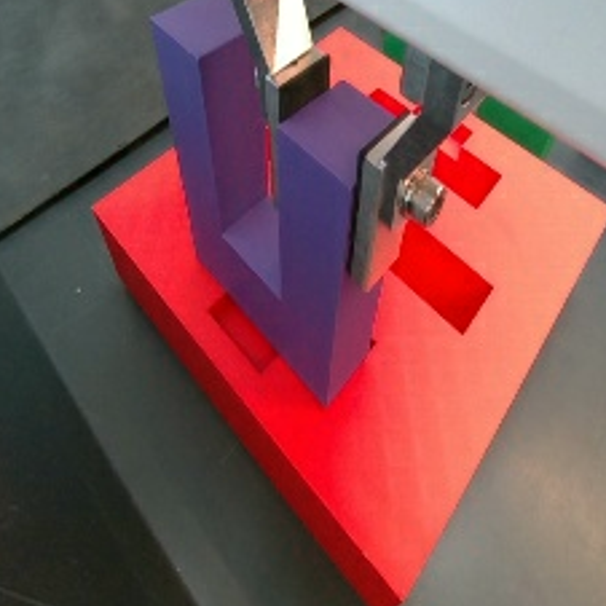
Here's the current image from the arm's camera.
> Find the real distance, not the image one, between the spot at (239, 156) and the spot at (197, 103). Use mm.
29
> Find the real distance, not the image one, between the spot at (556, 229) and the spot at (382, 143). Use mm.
189
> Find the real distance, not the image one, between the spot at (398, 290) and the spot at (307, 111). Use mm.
113
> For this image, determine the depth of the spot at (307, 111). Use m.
0.135
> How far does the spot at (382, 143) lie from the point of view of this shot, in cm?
11.6
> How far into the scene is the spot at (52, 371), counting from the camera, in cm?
25.3
